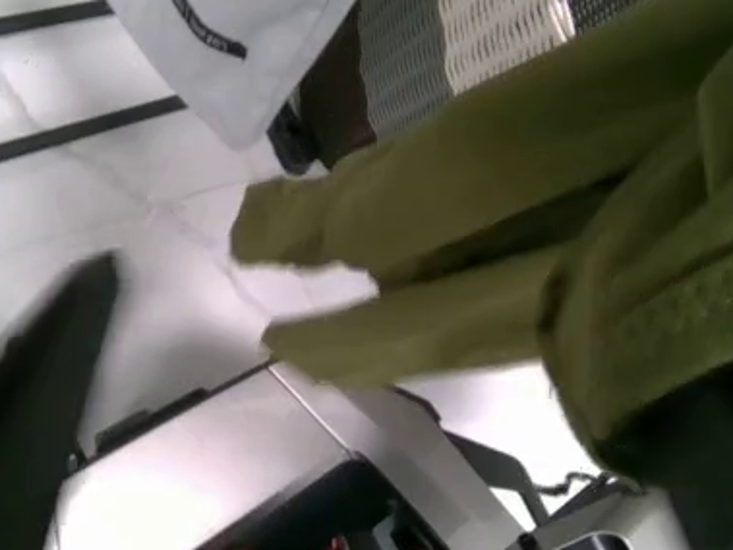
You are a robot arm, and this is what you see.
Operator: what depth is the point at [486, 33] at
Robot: Around 542 millimetres.
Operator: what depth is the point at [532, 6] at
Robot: Around 493 millimetres.
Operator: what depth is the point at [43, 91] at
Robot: Around 681 millimetres.
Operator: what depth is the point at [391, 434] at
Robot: Around 538 millimetres.
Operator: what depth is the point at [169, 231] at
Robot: Around 717 millimetres.
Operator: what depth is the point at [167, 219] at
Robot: Around 720 millimetres.
